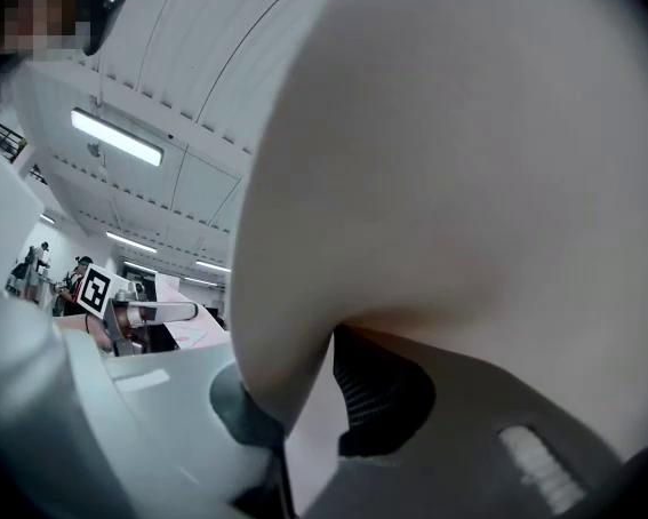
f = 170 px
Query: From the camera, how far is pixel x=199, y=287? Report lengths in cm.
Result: Maybe 622.3 cm.
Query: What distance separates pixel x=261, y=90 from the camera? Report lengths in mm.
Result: Looks like 954 mm.
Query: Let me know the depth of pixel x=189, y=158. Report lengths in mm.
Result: 1472 mm.
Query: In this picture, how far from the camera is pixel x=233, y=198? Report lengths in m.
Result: I'd estimate 2.168 m.
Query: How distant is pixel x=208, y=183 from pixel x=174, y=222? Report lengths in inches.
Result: Somewhere around 53.6 in.
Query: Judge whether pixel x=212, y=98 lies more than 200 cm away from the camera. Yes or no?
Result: No
